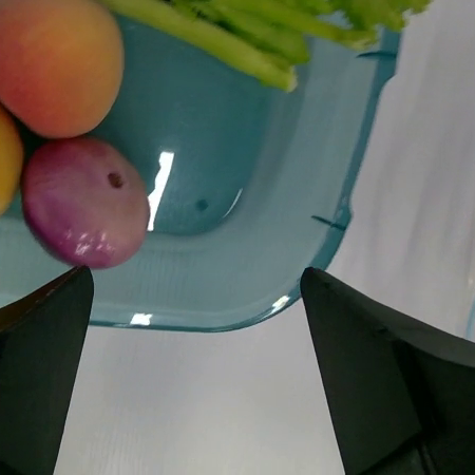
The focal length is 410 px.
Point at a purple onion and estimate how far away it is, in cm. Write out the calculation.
Pixel: (84, 197)
Edge pixels: (22, 202), (147, 202)
Size in pixels = 147 - 22 = 125 px
True size ≈ 6.7 cm
Distance from the camera = focal length * true size / size in pixels = 410 * 6.7 / 125 = 22.0 cm
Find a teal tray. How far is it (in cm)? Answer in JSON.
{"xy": [247, 164], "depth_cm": 30.9}
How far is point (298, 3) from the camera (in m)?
0.24
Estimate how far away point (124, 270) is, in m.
0.30
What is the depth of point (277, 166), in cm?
31.6
